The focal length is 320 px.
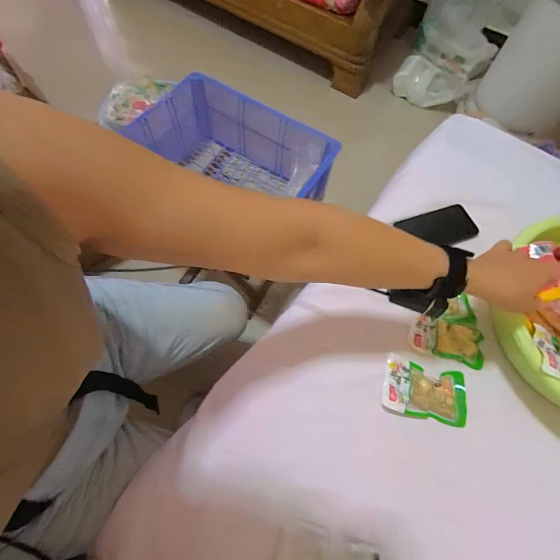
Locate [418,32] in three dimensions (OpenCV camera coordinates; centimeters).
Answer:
(73.5, -131.9, 169.3)

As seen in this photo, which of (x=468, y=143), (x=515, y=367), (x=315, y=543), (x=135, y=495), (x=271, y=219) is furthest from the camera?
(x=468, y=143)

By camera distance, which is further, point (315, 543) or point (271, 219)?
point (315, 543)

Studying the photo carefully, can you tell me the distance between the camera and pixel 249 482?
430 mm

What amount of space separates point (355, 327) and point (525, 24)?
1550 millimetres

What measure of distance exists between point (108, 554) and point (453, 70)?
82.92 inches

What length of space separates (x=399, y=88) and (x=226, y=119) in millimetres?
1116

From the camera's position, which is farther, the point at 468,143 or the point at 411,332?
the point at 468,143

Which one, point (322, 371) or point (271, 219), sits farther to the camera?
point (322, 371)

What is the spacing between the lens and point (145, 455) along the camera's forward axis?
1.511 feet

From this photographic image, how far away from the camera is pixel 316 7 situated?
134.0 centimetres

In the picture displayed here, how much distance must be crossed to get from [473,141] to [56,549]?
1.048m

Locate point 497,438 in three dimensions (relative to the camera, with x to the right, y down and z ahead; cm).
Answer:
(31.5, 22.9, 45.9)

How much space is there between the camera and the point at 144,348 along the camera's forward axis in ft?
1.715

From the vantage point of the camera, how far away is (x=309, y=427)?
1.529ft

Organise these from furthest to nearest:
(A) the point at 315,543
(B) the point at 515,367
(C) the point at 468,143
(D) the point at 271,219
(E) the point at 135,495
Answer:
(C) the point at 468,143
(B) the point at 515,367
(E) the point at 135,495
(A) the point at 315,543
(D) the point at 271,219

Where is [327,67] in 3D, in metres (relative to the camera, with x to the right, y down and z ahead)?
(0.224, -1.006, 1.508)

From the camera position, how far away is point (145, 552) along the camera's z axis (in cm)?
40.4

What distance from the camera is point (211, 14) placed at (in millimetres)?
1673

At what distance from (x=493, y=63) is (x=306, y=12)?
840 mm

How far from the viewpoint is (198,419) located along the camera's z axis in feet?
1.586

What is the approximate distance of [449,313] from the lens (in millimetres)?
533

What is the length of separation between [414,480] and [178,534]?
32.0cm
